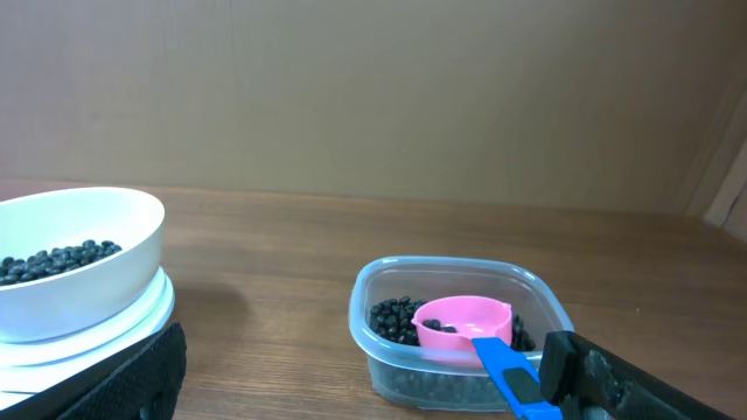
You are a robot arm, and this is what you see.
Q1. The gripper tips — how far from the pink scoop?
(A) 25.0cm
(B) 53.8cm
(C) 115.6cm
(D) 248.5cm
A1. (A)

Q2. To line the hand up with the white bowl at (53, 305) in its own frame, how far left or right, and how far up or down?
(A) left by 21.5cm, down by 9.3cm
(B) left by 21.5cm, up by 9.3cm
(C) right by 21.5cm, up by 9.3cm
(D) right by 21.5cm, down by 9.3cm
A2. (A)

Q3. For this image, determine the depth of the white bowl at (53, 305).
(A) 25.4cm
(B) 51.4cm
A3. (A)

